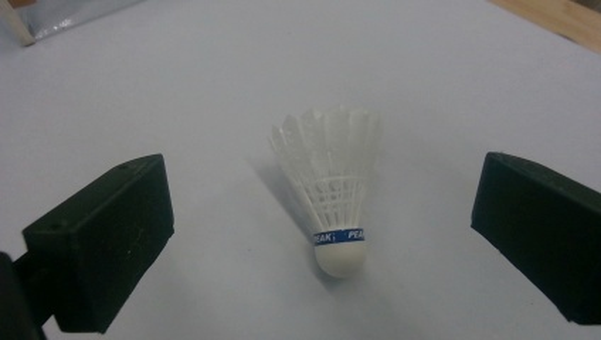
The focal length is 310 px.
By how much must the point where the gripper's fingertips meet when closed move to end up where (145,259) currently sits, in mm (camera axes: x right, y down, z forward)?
(-47, 16, -37)

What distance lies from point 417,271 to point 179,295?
12.7cm

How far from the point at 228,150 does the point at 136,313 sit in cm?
10.6

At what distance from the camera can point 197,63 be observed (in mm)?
251

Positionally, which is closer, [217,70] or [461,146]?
[461,146]

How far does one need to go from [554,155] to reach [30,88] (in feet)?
1.25

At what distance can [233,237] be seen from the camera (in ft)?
0.58

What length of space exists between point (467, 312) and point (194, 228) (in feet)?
0.50

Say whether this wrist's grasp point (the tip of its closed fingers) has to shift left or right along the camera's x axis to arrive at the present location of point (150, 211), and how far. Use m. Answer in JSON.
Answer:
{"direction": "left", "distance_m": 0.047}

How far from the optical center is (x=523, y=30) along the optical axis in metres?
0.26

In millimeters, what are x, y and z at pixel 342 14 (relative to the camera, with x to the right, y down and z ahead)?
(39, -141, 280)

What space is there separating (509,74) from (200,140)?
23.9 cm

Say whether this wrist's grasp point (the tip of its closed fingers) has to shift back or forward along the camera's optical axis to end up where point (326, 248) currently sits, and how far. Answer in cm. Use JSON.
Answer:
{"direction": "forward", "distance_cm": 3.7}

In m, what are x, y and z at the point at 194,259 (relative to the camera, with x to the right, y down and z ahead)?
(-0.058, 0.050, 0.170)

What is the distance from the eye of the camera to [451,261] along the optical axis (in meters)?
0.17

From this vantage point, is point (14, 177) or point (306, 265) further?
point (14, 177)

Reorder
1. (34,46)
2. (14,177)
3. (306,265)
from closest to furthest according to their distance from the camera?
(306,265) < (14,177) < (34,46)

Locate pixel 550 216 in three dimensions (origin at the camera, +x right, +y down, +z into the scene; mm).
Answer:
(56, 10, 69)

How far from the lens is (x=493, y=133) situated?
0.21m

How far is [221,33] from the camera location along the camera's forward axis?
270mm

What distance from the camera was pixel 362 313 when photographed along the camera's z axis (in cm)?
15.5

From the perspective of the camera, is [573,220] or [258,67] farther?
[258,67]

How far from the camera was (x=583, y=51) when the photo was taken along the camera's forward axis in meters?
0.25

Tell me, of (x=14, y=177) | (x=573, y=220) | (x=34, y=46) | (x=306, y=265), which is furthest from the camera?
(x=34, y=46)

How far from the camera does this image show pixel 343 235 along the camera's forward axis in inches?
5.83

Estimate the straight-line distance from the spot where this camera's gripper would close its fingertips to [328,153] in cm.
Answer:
4.2

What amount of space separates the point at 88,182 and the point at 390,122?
0.20 meters
